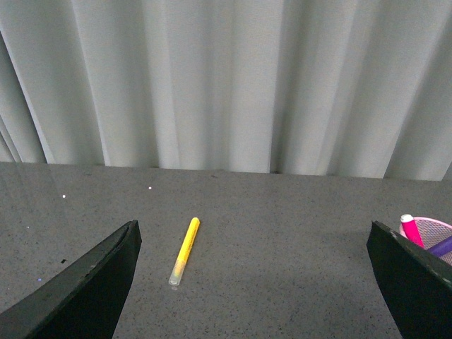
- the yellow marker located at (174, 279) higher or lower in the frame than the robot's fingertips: Lower.
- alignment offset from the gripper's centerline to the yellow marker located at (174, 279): 8.1cm left, then 26.0cm down.
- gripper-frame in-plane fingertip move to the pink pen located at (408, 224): 24.7cm right, then 18.7cm down.
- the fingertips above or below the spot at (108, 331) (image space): Above.
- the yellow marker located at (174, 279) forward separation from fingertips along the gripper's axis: 19.3cm.
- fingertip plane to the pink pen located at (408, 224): 22.5cm.
